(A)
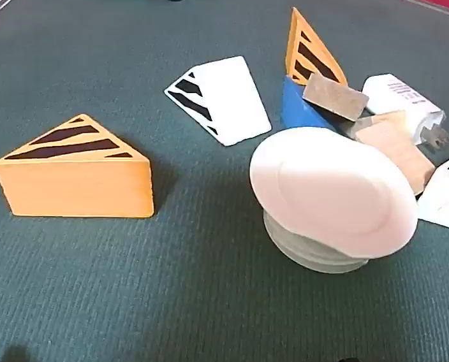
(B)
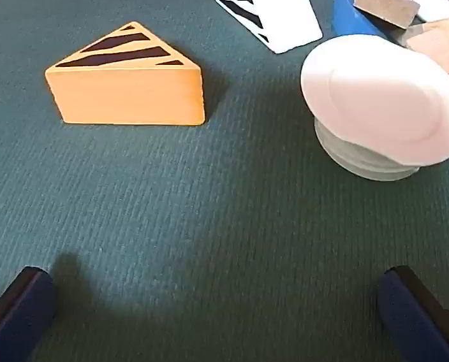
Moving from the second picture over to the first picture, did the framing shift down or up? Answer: Up.
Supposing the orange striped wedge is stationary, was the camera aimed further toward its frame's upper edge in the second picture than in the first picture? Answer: No.
